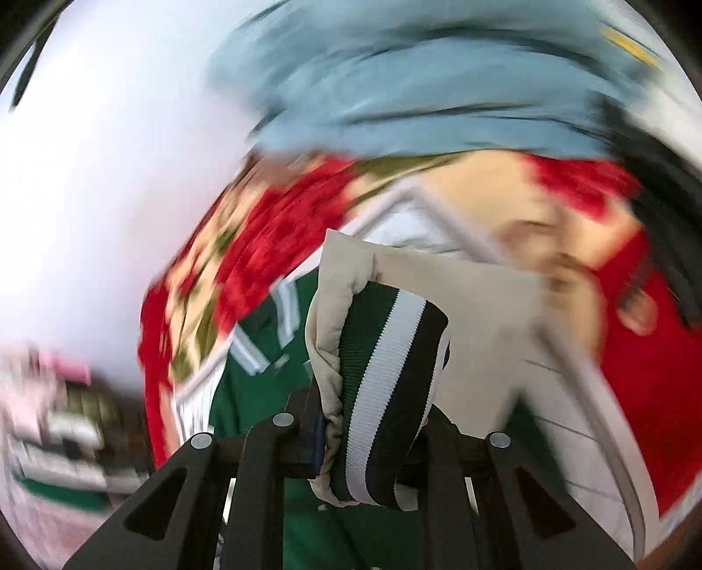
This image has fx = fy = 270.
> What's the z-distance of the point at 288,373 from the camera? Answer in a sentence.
In this image, the depth of the point at 288,373 is roughly 30.8 cm.
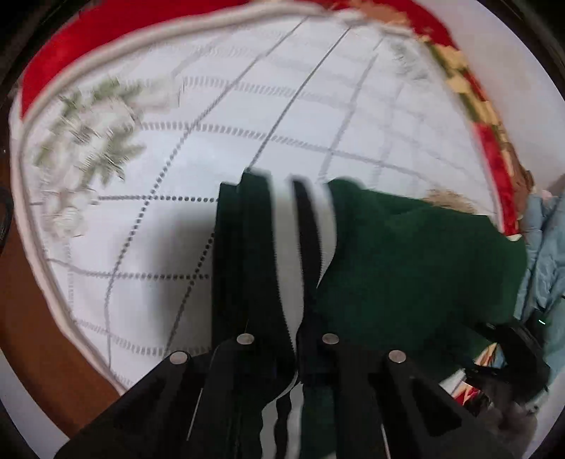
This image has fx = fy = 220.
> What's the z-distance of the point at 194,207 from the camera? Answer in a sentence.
In this image, the depth of the point at 194,207 is roughly 14.4 cm.
